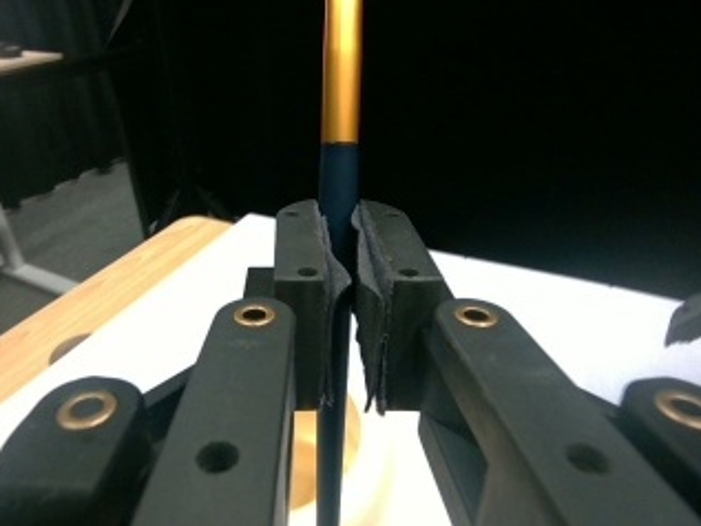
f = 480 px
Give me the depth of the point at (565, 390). 0.06 meters
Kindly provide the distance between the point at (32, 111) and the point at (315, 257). 2.40 meters
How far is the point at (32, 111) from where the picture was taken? 1.94 meters
